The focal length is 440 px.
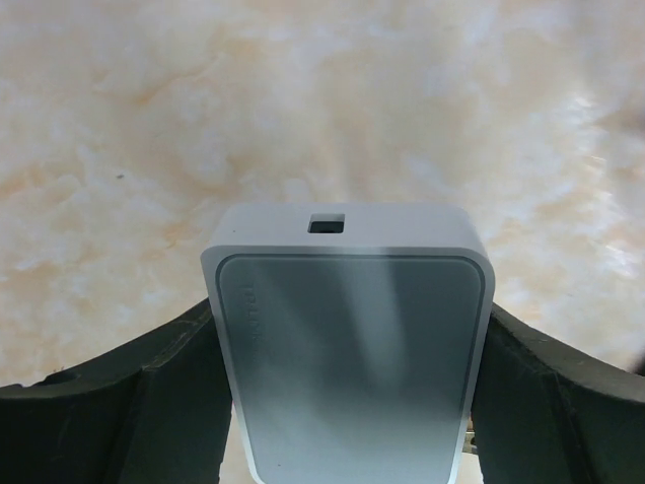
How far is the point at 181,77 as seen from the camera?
8.88 inches

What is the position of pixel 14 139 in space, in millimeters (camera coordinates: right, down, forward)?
(-167, -56, 247)

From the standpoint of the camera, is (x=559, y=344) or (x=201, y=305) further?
(x=201, y=305)

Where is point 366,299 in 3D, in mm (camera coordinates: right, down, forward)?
(11, 14, 104)

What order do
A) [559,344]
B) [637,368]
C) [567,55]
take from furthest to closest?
[637,368], [567,55], [559,344]

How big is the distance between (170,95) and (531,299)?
217mm

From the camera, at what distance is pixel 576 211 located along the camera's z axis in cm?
21.3

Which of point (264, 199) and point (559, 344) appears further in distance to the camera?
point (264, 199)

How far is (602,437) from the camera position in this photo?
0.060 meters

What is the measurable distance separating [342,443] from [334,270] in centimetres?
6.5

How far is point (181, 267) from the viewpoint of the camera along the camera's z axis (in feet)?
0.826

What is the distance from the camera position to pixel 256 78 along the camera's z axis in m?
0.220

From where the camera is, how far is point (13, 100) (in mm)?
242

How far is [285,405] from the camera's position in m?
0.127

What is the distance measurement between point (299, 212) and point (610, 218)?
0.182 meters

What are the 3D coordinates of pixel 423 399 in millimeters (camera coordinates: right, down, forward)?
(28, 44, 120)

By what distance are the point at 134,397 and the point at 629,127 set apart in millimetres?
233

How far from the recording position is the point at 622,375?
2.96 inches

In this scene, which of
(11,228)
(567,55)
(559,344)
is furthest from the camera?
(11,228)

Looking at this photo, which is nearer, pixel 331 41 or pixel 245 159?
pixel 331 41

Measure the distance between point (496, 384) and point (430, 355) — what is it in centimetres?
1.7

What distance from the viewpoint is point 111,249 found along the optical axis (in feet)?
0.838
